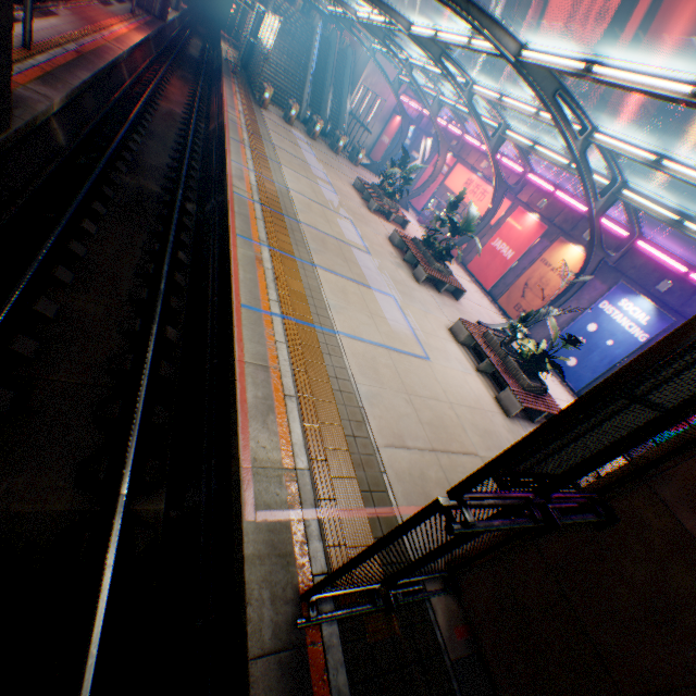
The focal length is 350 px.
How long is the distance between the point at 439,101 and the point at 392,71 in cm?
1484

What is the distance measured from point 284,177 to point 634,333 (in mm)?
15890

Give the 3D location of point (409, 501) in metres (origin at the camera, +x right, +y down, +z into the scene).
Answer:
(1.03, 2.57, 5.82)

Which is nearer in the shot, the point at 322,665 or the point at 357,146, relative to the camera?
the point at 322,665

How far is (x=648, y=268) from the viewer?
46.2 feet

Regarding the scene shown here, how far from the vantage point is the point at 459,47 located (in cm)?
1045

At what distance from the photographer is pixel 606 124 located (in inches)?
1524

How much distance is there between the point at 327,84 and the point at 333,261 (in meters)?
29.4

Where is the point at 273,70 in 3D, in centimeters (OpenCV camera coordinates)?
(-616, -2299, 2880)

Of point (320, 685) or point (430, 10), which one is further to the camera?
point (430, 10)

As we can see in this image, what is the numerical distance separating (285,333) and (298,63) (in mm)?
33630

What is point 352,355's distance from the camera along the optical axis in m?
8.08

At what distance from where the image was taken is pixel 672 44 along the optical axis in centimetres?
1950

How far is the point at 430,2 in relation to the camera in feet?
96.6

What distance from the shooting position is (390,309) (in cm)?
1124

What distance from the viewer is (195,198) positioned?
12.1m

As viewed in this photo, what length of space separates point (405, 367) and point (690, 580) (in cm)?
627

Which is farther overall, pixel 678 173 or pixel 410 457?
pixel 678 173

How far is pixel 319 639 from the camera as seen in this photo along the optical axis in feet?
12.3

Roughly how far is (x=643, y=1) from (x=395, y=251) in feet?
52.6

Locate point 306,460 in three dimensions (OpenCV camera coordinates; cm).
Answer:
(-64, 172, 531)

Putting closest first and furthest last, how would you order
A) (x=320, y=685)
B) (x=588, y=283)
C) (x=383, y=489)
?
(x=320, y=685) → (x=383, y=489) → (x=588, y=283)

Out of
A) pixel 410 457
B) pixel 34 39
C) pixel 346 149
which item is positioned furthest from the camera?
pixel 346 149
